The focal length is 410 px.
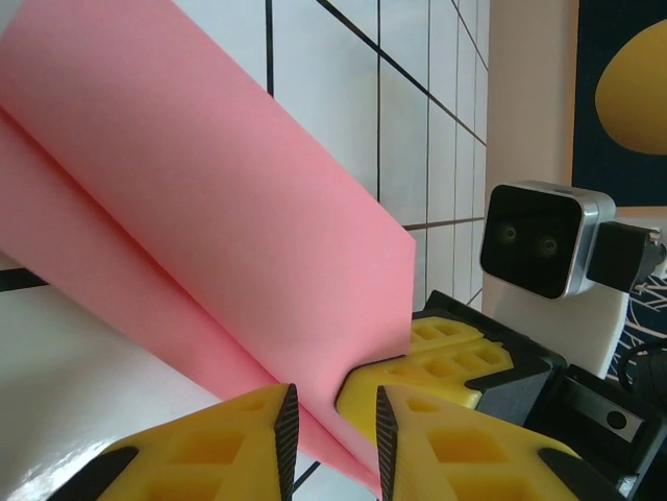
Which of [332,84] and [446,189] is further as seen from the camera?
[446,189]

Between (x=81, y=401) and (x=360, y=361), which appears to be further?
(x=360, y=361)

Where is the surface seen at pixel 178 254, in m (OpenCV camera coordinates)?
(-0.035, 0.000, 0.095)

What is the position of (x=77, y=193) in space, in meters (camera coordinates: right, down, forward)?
(-0.053, -0.012, 0.086)

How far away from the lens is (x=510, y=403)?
13.2cm

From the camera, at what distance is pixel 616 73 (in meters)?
0.559

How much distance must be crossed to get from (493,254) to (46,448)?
6.44 inches

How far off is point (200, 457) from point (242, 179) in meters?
0.055

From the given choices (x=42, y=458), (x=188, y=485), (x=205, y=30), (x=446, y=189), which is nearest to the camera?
(x=188, y=485)

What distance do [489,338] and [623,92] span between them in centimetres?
58.1

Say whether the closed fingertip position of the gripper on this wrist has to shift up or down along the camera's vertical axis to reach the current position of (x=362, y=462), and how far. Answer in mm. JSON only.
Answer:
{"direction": "down", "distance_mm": 40}

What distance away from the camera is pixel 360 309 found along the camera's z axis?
115 mm

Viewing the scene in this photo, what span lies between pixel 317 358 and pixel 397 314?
2.7cm

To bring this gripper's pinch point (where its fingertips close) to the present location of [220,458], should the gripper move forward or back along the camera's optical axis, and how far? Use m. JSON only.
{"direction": "back", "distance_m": 0.022}

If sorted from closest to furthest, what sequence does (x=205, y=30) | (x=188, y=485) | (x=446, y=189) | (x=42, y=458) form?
(x=188, y=485)
(x=42, y=458)
(x=205, y=30)
(x=446, y=189)

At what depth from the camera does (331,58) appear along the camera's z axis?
18.1 cm

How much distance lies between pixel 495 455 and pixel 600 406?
0.108 meters

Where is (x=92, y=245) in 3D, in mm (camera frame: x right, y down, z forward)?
(-52, -2, 89)

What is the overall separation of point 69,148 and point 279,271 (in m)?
0.050

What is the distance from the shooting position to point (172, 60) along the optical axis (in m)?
0.077

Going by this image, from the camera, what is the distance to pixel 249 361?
12.2 centimetres

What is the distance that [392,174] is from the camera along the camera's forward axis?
0.253m

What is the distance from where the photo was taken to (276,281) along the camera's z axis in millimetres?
102

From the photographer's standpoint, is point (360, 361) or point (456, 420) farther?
point (360, 361)

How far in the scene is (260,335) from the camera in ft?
0.363

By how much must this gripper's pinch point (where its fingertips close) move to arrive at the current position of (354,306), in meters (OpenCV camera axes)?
(0.005, -0.019, 0.020)

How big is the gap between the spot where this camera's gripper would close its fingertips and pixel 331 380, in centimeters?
2.9
